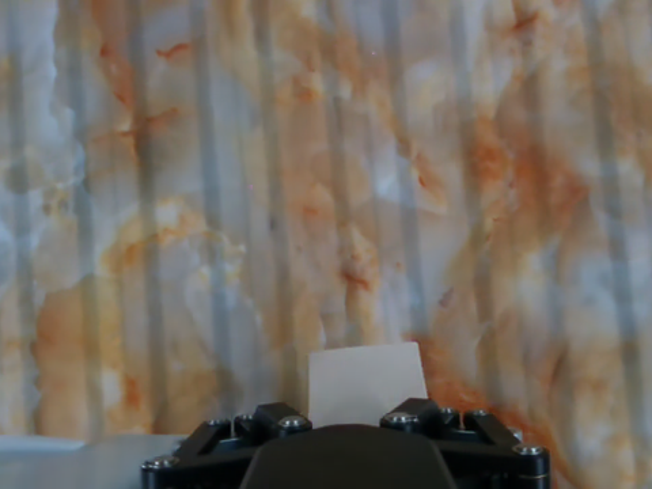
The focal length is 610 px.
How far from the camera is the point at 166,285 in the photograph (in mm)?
379

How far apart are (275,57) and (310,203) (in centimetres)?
9.3

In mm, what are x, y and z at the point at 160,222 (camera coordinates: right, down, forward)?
(-101, -14, 381)

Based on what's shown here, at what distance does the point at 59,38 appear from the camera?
0.396 metres

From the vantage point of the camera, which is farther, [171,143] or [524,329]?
[171,143]

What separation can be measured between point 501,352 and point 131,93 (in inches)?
10.85

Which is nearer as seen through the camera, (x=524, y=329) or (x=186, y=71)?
(x=524, y=329)

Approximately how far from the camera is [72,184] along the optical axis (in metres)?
0.388

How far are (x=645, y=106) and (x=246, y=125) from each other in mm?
239

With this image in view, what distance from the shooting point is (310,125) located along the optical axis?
37.7 cm

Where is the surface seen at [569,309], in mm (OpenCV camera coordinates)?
(143, 38, 354)

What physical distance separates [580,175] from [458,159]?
7.2 cm

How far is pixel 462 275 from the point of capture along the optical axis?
361 mm

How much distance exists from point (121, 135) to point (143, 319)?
0.377 feet

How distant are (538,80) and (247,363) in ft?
0.798

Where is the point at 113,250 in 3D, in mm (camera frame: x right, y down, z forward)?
(-130, 4, 383)

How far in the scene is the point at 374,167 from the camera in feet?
1.218

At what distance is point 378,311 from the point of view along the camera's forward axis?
1.196 ft

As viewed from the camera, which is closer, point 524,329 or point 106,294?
point 524,329

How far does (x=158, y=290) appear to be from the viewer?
14.91 inches

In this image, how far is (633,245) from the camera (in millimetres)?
353
